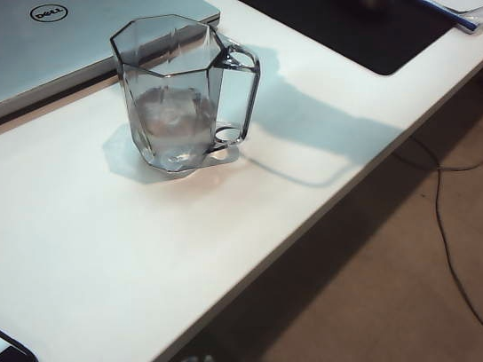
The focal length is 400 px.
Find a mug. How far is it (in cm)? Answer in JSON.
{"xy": [172, 58], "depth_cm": 33.7}
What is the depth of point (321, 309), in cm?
113.7
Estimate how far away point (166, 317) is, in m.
0.27
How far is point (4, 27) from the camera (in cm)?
43.0
